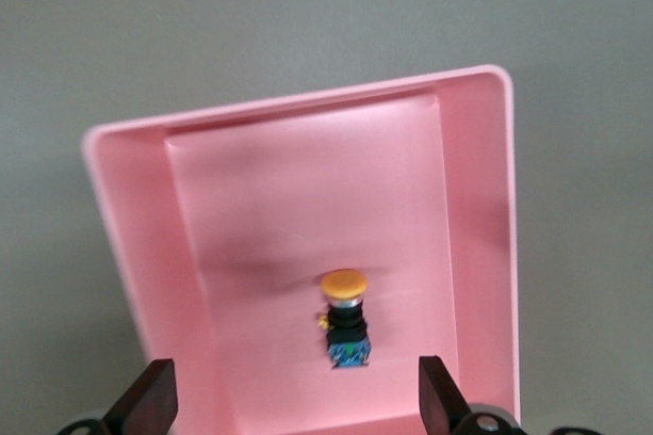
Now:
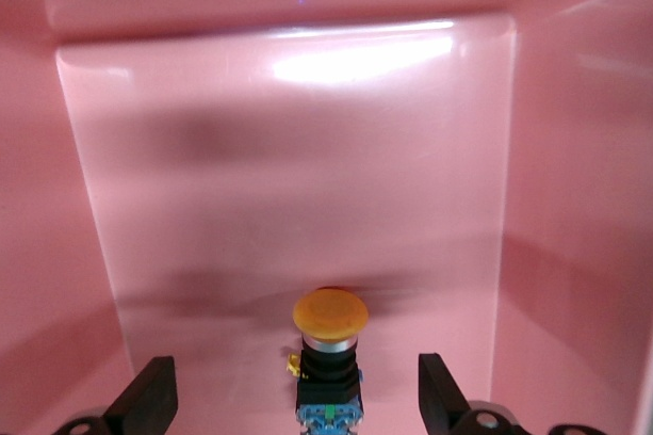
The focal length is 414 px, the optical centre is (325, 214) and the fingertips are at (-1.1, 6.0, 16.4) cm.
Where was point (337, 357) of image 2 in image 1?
[351, 310]
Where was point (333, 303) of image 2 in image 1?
[346, 277]
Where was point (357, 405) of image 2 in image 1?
[367, 343]
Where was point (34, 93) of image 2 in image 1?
[156, 163]
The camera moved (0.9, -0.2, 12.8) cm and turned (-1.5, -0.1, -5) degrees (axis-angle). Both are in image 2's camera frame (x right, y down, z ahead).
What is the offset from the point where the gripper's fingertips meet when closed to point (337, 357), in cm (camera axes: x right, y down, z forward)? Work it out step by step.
Same point in image 1: (351, 310)
Lens distortion: small
Without the rotation = (351, 310) rotated by (1.5, 0.1, 5) degrees = (344, 301)
Disparity in y = 301 - 357 = -56 px
Pixels from centre = 301 - 214 = 87 px
Depth = (focal length * move down - pixels from centre * move ahead) / disparity = (414 * (-0.2) - 87 * 12.8) / (-56) = (-82.8 - 1113.6) / (-56) = -1196.4 / (-56) = 21.4 cm
Right of the camera = (x - centre x) * depth / focal length = (337 - 325) * 21.4 / 414 = 0.6 cm
Down from the camera = (y - centre y) * depth / focal length = (357 - 214) * 21.4 / 414 = 7.4 cm
Offset = (right, down, depth) - fingertips = (0.6, 7.4, 21.4) - (-1.1, 6.0, 16.4) = (1.7, 1.4, 5.0) cm
Would the fingertips close on that exact spot? no
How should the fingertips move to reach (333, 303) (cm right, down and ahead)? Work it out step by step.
Same point in image 1: (346, 277)
Lens distortion: small
Without the rotation = (346, 277) rotated by (1.5, 0.1, 5) degrees = (342, 268)
Disparity in y = 268 - 303 = -35 px
Pixels from centre = 268 - 214 = 54 px
Depth = (focal length * move down - pixels from centre * move ahead) / disparity = (414 * (-0.2) - 54 * 12.8) / (-35) = (-82.8 - 691.2) / (-35) = -774 / (-35) = 22.1 cm
Right of the camera = (x - centre x) * depth / focal length = (333 - 325) * 22.1 / 414 = 0.4 cm
Down from the camera = (y - centre y) * depth / focal length = (303 - 214) * 22.1 / 414 = 4.8 cm
Offset = (right, down, depth) - fingertips = (0.4, 4.8, 22.1) - (-1.1, 6.0, 16.4) = (1.5, -1.2, 5.7) cm
Would the fingertips close on that exact spot? no
